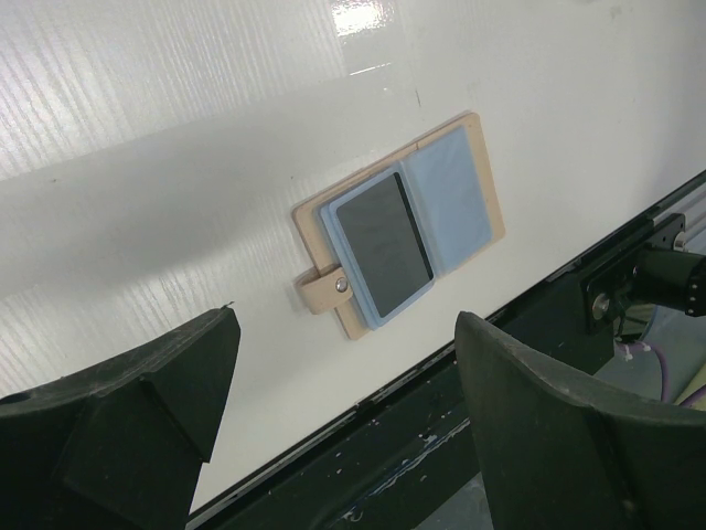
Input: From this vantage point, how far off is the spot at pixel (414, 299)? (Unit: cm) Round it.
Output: roughly 31 centimetres
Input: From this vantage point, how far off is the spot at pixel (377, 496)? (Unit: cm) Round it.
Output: roughly 35 centimetres
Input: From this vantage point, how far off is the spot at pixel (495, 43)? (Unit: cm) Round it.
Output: roughly 31 centimetres
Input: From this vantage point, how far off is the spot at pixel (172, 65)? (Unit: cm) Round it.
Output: roughly 21 centimetres
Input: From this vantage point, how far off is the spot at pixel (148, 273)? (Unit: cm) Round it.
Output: roughly 23 centimetres
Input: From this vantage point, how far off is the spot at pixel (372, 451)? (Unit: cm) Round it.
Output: roughly 34 centimetres
